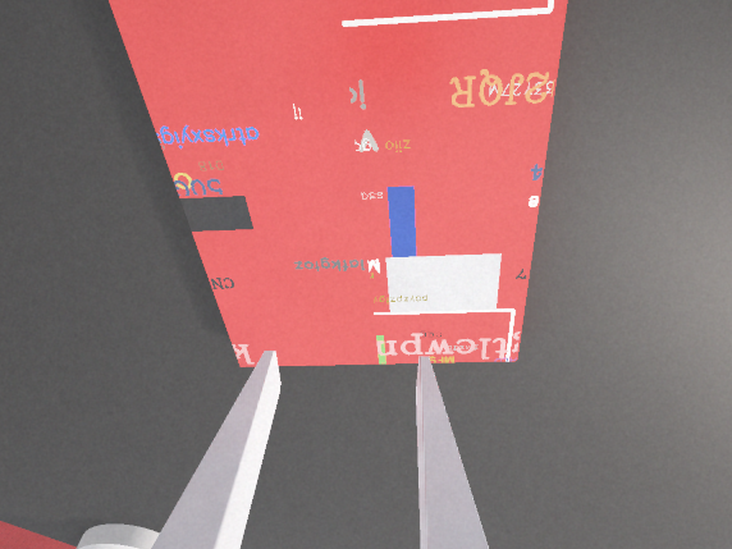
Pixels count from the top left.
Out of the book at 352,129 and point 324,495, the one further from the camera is point 324,495.
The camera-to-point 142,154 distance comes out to 22 centimeters.
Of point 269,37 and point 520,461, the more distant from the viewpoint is point 520,461.
